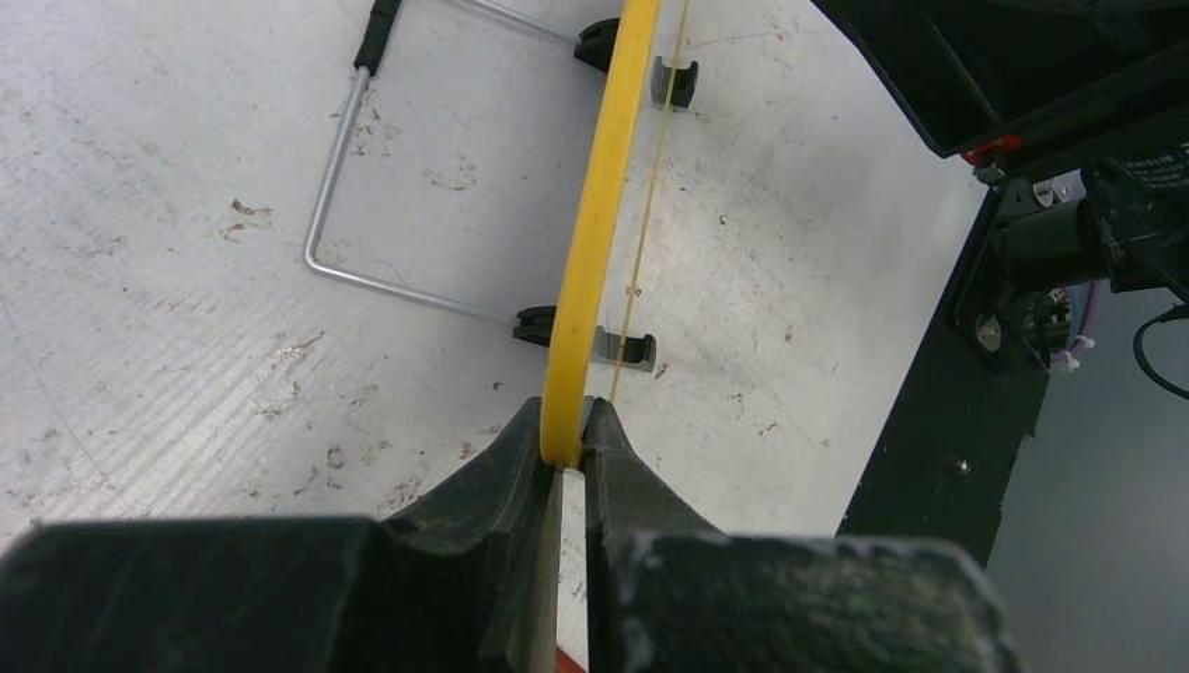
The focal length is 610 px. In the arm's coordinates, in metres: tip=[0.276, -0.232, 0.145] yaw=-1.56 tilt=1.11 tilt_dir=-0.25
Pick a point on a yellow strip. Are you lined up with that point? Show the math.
Yellow strip: pixel (579, 300)
Where the gripper would land if it went straight down: (443, 426)
Gap right in the picture: about -0.027 m (measured parallel to the ground, though from here the point appears right of the landing spot)
Gap up in the picture: about 0.012 m
Picture right, in the arm's axes = (cos(yaw), sin(yaw)) = (cos(-1.56), sin(-1.56)) = (0.011, -1.000)
Picture up, in the arm's axes = (-sin(yaw), cos(yaw)) = (1.000, 0.011)
Move = gap right * picture right + gap up * picture up = -0.027 * (0.011, -1.000) + 0.012 * (1.000, 0.011) = (0.012, 0.027) m
New position = tip + move = (0.276, -0.232) + (0.012, 0.027) = (0.288, -0.205) m
Length of the move = sqrt(0.012^2 + 0.027^2) = 0.030 m
Lined up (within 0.02 m)? 0.030 >= 0.02, so no
